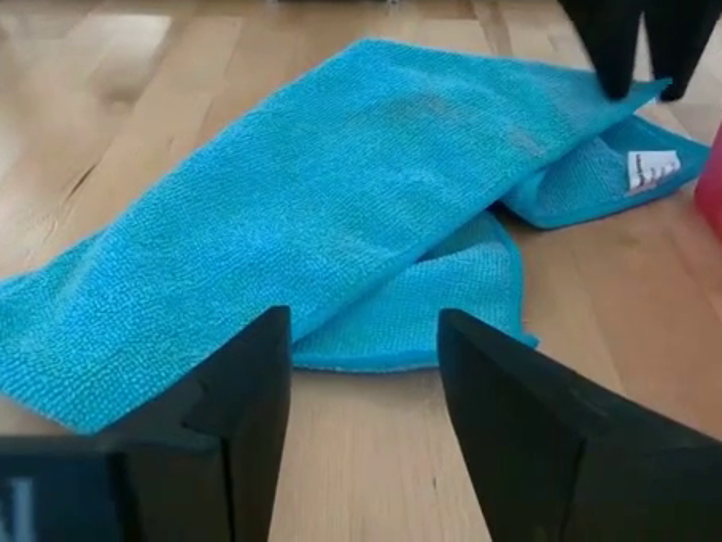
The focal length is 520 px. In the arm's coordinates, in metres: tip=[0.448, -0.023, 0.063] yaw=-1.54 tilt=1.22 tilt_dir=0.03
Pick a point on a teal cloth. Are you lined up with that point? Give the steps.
Teal cloth: at (315, 216)
Where the gripper would land, going straight down: (355, 498)
Gap right in the image: about -0.012 m
Gap up in the image: about 0.098 m
Image right, in the arm's axes = (cos(yaw), sin(yaw)) = (cos(-1.54), sin(-1.54)) = (0.031, -1.000)
Image up, in the arm's axes = (-sin(yaw), cos(yaw)) = (1.000, 0.031)
Move = gap right * image right + gap up * image up = -0.012 * (0.031, -1.000) + 0.098 * (1.000, 0.031) = (0.098, 0.015) m
New position = tip + move = (0.448, -0.023) + (0.098, 0.015) = (0.546, -0.008) m
Distance to move = sqrt(0.098^2 + 0.015^2) = 0.099 m
Lined up (within 0.02 m)? 0.099 >= 0.02, so no
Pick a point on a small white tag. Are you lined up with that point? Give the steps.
Small white tag: at (652, 166)
Where the gripper would land, going straight down: (355, 498)
Gap right in the image: about 0.154 m
Gap up in the image: about 0.150 m
Image right, in the arm's axes = (cos(yaw), sin(yaw)) = (cos(-1.54), sin(-1.54)) = (0.031, -1.000)
Image up, in the arm's axes = (-sin(yaw), cos(yaw)) = (1.000, 0.031)
Move = gap right * image right + gap up * image up = 0.154 * (0.031, -1.000) + 0.150 * (1.000, 0.031) = (0.155, -0.149) m
New position = tip + move = (0.448, -0.023) + (0.155, -0.149) = (0.603, -0.172) m
Distance to move = sqrt(0.155^2 + (-0.149)^2) = 0.215 m
Lined up (within 0.02 m)? 0.215 >= 0.02, so no
